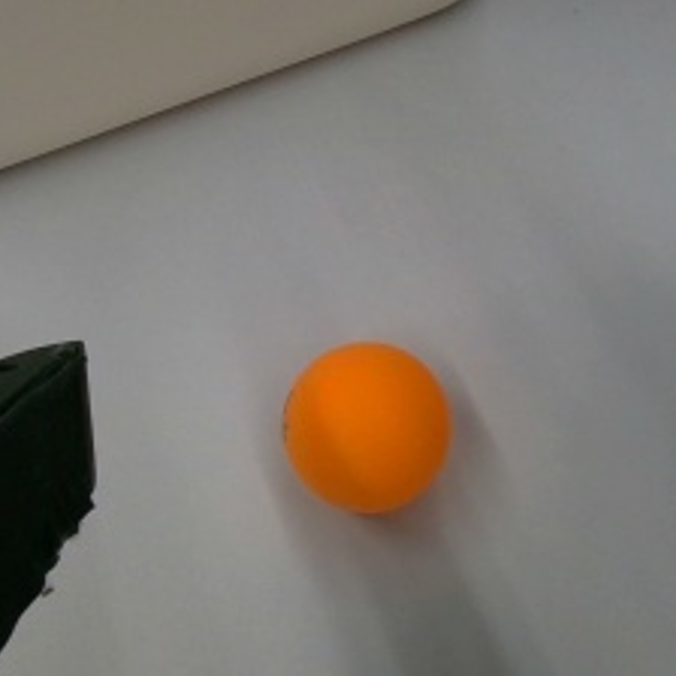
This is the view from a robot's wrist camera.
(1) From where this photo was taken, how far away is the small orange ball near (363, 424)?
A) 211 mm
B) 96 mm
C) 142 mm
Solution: C
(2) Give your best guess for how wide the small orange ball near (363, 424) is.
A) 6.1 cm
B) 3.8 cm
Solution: B
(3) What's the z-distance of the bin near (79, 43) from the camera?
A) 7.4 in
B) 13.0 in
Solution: A
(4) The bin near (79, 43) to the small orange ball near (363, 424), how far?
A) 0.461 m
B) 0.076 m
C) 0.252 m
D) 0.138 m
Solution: D
